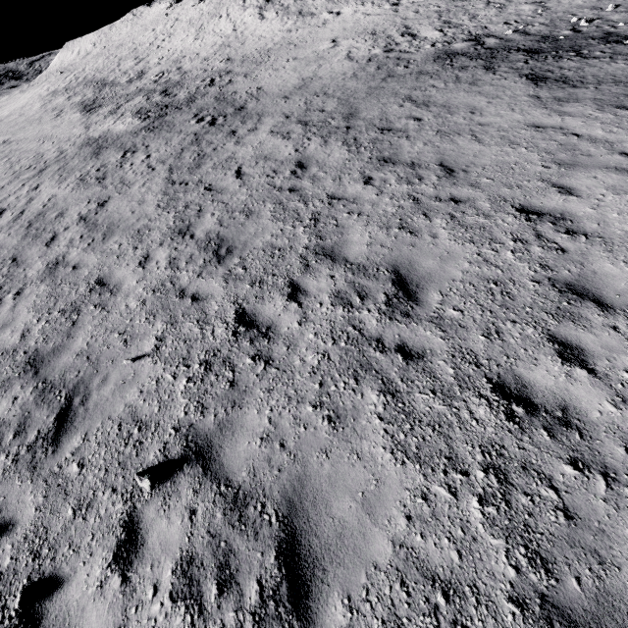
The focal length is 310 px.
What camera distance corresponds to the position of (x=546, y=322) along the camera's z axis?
174 inches

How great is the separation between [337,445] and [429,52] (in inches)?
755

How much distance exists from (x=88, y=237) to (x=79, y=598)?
8.45m

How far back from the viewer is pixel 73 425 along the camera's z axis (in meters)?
4.74

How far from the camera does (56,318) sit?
6609mm

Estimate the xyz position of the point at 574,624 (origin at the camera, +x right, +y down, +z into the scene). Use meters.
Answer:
(2.12, 2.52, 2.55)

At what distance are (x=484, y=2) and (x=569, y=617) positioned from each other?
28876mm

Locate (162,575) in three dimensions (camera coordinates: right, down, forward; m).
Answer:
(-1.58, 2.73, 3.28)

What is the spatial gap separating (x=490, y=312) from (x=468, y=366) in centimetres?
105

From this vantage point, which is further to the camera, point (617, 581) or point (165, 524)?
point (165, 524)

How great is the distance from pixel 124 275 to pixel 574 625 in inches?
342

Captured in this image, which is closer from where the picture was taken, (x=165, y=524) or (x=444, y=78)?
(x=165, y=524)

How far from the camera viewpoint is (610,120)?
25.8 feet

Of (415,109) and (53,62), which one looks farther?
(53,62)

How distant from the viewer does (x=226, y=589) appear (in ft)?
10.2

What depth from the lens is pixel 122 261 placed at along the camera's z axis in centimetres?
763

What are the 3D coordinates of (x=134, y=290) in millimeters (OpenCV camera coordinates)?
(-3834, -494, 6723)

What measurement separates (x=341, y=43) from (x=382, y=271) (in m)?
21.6

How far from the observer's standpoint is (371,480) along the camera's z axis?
11.5 ft

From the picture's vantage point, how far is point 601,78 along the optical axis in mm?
9648

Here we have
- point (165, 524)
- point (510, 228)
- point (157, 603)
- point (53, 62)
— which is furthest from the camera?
point (53, 62)

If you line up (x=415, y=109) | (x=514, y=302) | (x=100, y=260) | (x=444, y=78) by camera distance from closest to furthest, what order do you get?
(x=514, y=302)
(x=100, y=260)
(x=415, y=109)
(x=444, y=78)

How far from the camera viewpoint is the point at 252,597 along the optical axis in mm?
3027
